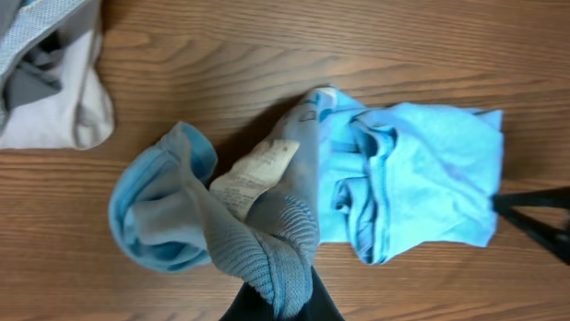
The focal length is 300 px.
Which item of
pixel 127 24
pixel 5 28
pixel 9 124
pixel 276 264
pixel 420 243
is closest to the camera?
pixel 276 264

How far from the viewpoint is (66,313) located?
304mm

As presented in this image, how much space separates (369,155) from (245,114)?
0.432 ft

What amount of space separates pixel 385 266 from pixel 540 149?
23.9cm

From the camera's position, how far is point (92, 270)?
0.991 feet

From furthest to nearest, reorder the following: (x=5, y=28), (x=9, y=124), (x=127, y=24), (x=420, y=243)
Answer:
(x=420, y=243)
(x=127, y=24)
(x=9, y=124)
(x=5, y=28)

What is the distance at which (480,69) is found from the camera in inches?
13.29

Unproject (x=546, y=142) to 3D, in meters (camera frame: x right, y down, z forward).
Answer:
(0.320, -0.022, 0.363)

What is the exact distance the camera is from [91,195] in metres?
0.292

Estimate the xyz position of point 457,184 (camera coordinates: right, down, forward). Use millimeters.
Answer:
(182, 26, 316)

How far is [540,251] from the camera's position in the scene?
38.4 centimetres

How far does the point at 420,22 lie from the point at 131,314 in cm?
43.7

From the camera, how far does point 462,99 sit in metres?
0.339

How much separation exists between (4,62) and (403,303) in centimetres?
43.7

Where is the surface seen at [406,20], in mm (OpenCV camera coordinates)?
(129, -149, 317)

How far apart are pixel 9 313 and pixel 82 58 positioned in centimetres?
26.5

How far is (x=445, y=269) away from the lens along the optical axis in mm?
366

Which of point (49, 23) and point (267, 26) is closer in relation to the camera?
point (49, 23)

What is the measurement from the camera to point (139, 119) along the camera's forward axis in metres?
0.290

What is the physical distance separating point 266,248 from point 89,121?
0.246 m

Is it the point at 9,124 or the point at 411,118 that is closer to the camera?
the point at 9,124

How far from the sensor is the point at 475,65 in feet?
1.102

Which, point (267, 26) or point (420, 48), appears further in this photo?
point (420, 48)
